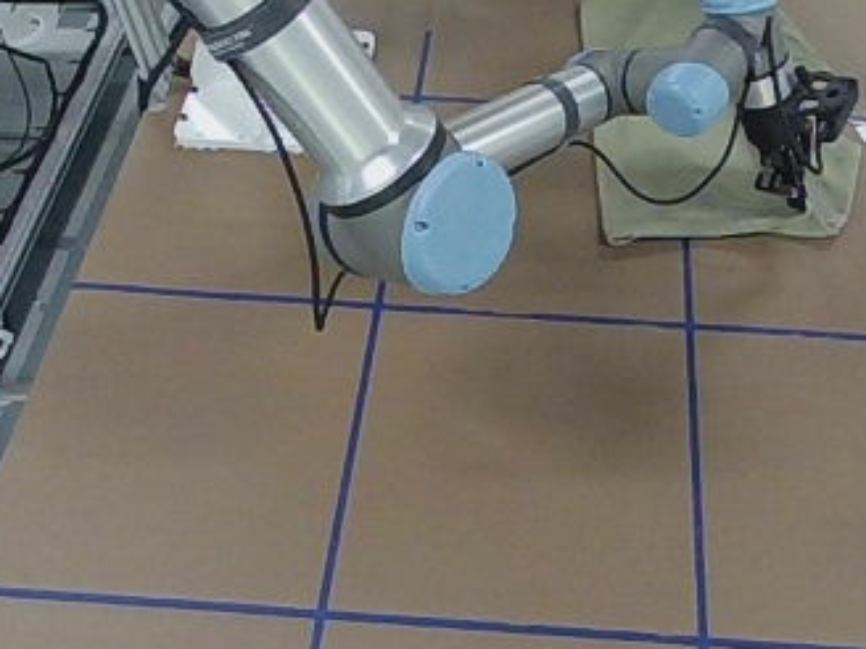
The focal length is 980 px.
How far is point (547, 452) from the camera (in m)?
1.13
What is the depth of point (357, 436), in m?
1.14
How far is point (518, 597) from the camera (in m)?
1.03
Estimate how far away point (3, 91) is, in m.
2.51
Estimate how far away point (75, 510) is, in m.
1.09
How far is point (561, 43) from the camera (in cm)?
156.1
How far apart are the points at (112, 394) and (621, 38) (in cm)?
92.2
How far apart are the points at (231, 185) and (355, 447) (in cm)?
47.0
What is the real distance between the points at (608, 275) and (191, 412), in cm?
55.0
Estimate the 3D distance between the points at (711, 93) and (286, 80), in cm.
48.7
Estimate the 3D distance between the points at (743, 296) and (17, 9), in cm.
244.2
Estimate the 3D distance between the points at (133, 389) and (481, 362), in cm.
42.4
